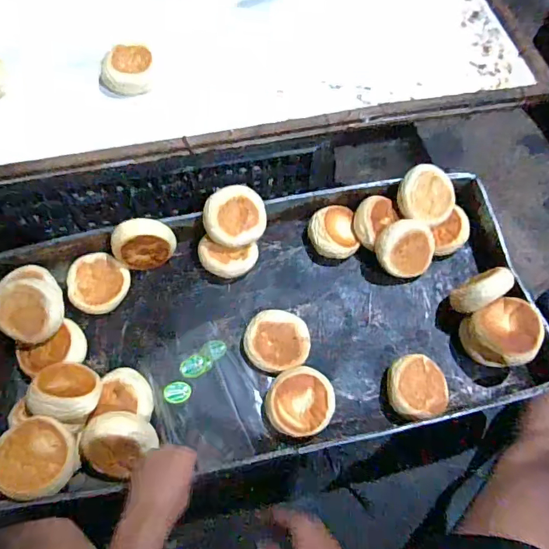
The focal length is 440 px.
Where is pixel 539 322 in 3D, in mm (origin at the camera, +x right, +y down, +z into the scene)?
(382, 69, 639)

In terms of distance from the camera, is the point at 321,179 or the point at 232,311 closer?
the point at 232,311

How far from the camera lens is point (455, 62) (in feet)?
2.558

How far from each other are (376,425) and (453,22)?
2.430ft

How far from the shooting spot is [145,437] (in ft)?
1.943

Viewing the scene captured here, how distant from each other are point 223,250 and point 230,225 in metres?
0.043

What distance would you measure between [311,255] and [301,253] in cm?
1.8

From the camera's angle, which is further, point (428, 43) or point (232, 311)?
point (428, 43)

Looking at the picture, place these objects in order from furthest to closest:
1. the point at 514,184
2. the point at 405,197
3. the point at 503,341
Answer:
1. the point at 514,184
2. the point at 405,197
3. the point at 503,341

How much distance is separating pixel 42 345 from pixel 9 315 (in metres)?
0.063

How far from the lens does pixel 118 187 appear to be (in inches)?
29.95

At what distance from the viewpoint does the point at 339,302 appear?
0.734 meters

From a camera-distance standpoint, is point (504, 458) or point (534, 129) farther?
point (534, 129)

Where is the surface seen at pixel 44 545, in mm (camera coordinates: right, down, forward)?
(-332, 391, 632)

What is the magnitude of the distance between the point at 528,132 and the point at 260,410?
939 millimetres

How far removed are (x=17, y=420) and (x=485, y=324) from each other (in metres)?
0.669

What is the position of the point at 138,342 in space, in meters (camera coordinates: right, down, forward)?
(-0.218, 0.109, 0.704)

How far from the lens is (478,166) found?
1050mm

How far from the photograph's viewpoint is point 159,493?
466 millimetres

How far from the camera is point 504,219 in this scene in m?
1.009

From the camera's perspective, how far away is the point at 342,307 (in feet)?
2.403

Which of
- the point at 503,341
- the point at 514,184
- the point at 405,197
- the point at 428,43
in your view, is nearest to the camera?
the point at 503,341

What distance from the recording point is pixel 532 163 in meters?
1.075
